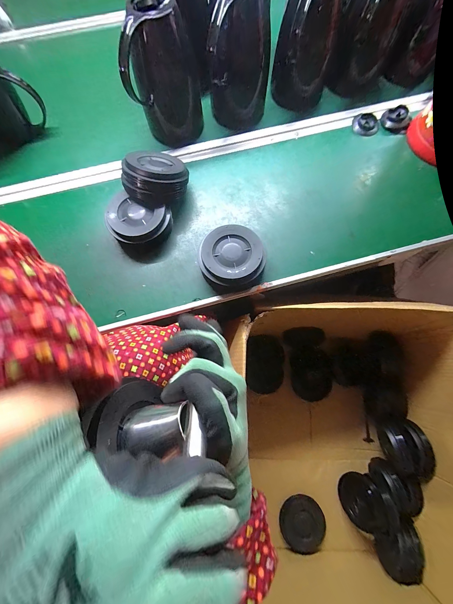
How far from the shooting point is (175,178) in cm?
43.2

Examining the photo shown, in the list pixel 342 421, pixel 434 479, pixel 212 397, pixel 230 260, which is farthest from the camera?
pixel 342 421

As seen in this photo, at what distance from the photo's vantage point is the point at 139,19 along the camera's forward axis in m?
0.357

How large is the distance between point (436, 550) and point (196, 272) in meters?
0.923

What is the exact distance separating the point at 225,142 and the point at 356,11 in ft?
1.070

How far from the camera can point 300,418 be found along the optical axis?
723 millimetres

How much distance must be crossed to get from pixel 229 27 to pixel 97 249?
458 mm

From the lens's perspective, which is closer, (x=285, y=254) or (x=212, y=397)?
(x=212, y=397)

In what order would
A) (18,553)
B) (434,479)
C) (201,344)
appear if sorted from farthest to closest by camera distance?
1. (434,479)
2. (201,344)
3. (18,553)

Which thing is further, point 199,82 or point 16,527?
point 199,82

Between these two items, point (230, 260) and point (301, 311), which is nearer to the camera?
point (230, 260)

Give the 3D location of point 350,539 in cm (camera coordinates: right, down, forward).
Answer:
(33.8, 64.7, 63.2)

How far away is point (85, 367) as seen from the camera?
154mm

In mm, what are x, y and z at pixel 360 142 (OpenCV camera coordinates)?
(306, -364, 529)

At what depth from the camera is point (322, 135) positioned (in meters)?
0.532

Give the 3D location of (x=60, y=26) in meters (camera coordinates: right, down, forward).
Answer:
(-0.415, -0.688, 0.580)

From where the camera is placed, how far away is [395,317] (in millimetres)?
656

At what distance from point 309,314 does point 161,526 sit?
2.318ft

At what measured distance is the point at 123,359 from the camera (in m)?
0.297

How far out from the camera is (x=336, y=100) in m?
0.573

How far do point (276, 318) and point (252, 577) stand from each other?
2.043ft

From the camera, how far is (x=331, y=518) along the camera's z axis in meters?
0.639

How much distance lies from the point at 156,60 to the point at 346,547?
3.932 ft
